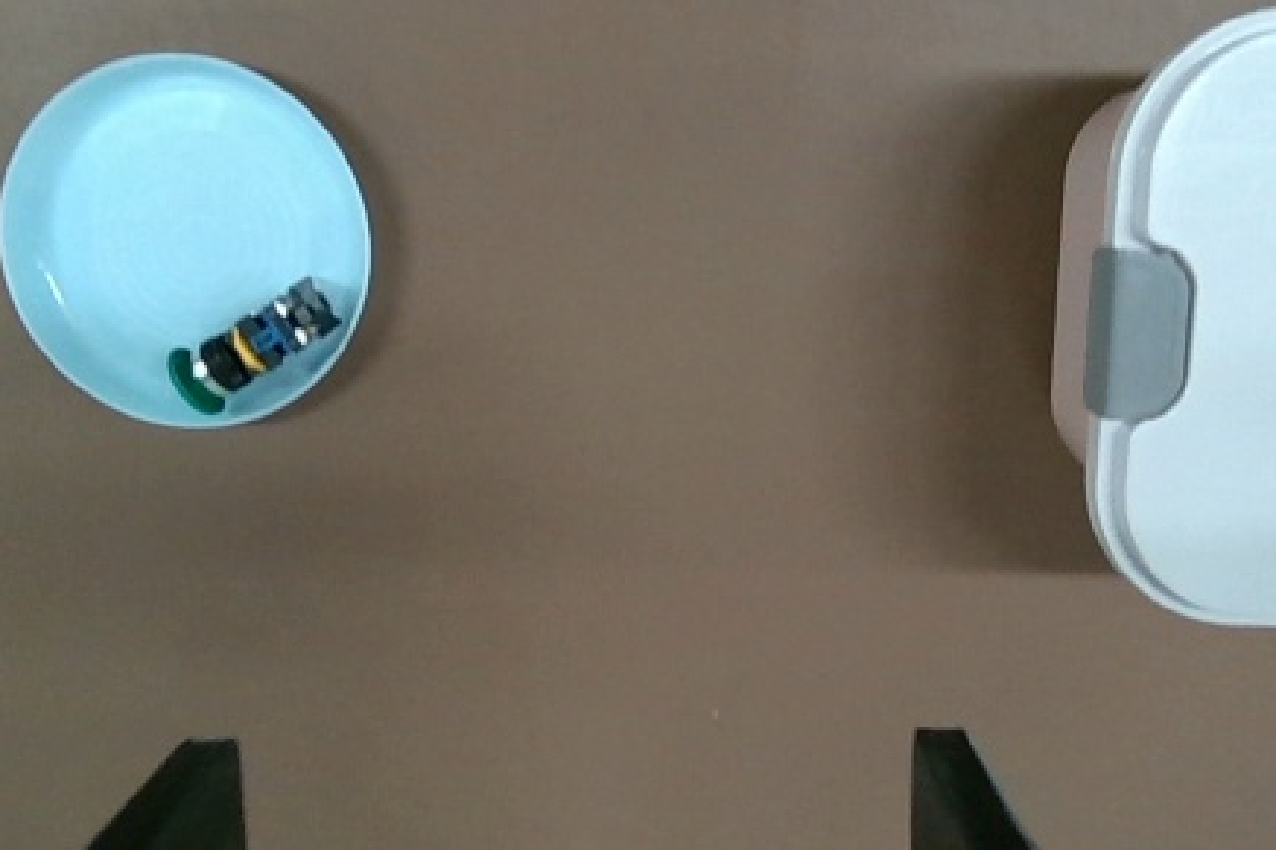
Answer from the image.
> Tell me the width of the blue plate in the real world.
18.8 cm.
